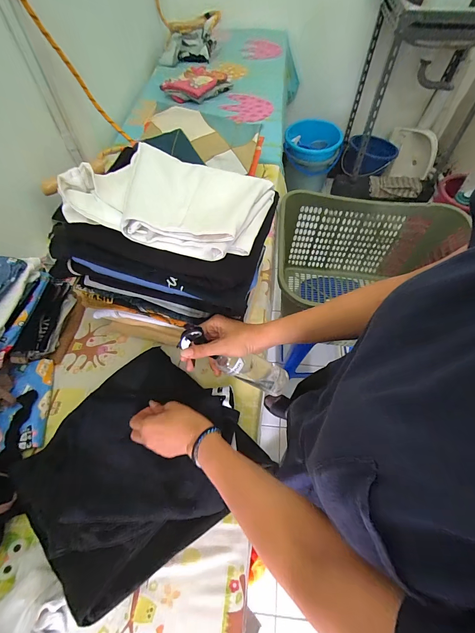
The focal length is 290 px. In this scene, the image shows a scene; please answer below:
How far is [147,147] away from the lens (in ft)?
1.49

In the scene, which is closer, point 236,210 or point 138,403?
point 236,210

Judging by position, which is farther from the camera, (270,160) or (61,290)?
(270,160)

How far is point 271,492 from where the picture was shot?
31.5cm

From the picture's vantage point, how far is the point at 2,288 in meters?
0.51

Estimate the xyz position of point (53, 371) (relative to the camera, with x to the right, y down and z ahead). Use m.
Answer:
(-0.373, 0.112, 0.588)

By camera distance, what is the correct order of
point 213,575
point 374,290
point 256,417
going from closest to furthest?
point 374,290
point 213,575
point 256,417

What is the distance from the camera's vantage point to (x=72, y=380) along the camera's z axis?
58.7 centimetres

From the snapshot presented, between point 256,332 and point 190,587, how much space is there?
15.05 inches

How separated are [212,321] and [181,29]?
5.329 feet

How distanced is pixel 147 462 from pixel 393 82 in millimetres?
1966

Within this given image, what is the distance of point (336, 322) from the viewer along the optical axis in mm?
404

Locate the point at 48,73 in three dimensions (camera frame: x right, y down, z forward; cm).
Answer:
(-49.0, -63.0, 75.0)

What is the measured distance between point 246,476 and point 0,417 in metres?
0.48

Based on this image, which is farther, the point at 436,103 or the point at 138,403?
the point at 436,103

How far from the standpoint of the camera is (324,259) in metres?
1.09

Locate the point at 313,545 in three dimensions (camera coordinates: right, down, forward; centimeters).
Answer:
(6.8, 20.4, 25.9)

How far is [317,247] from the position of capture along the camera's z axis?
1.05m

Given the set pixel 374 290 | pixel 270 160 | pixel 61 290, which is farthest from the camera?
pixel 270 160

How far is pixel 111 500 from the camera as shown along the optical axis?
1.418ft

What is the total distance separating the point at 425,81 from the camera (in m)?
1.54

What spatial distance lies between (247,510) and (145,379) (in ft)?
0.95

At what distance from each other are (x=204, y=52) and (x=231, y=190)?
1420 mm
